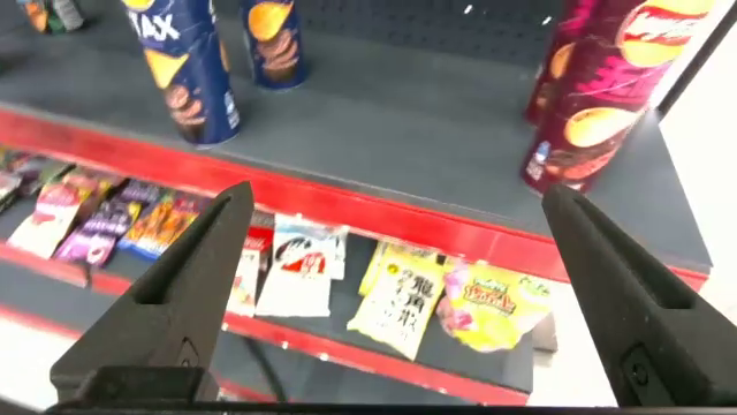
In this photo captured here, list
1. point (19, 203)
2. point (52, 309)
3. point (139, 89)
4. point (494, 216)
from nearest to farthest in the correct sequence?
point (494, 216) → point (139, 89) → point (19, 203) → point (52, 309)

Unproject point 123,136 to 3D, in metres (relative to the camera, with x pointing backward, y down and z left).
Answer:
(-0.395, -0.075, 0.253)

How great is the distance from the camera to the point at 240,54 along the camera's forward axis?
0.517 m

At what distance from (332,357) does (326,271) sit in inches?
6.26

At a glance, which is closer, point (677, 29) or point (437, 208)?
point (677, 29)

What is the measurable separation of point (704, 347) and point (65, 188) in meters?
1.065

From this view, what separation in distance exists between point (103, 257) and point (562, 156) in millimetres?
832

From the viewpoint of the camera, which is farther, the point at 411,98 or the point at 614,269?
the point at 411,98

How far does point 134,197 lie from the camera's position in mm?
850

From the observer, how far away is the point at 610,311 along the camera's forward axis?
0.091 metres

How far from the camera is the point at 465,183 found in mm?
361

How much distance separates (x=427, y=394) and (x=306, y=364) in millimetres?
327

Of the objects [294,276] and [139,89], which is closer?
[139,89]

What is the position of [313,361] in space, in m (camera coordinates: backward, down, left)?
(-1.022, 0.414, 0.140)

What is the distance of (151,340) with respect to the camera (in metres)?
0.071

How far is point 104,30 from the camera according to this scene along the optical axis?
55.6cm

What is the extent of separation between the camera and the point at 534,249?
33.5cm

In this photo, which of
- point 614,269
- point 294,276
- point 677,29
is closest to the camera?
point 614,269

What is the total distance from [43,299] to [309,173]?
1158mm

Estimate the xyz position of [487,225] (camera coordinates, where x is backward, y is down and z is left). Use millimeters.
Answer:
(-339, 15, -109)

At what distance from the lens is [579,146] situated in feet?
1.006

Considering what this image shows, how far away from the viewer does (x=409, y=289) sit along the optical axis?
2.336ft

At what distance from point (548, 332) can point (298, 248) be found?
932 millimetres
